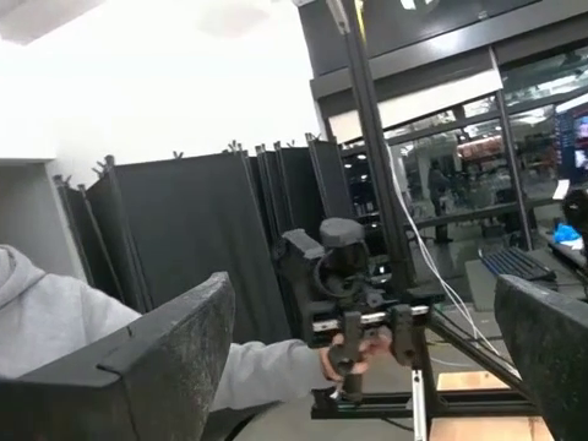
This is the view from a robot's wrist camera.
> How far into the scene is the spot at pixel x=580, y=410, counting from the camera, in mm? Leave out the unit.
70
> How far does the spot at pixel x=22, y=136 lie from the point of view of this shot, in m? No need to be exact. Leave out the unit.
3.28
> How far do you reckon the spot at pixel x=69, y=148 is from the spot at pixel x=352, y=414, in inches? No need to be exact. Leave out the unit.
128
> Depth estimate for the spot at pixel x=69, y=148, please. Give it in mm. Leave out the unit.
3336
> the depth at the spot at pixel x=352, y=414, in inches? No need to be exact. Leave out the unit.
35
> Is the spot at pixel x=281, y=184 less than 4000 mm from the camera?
yes
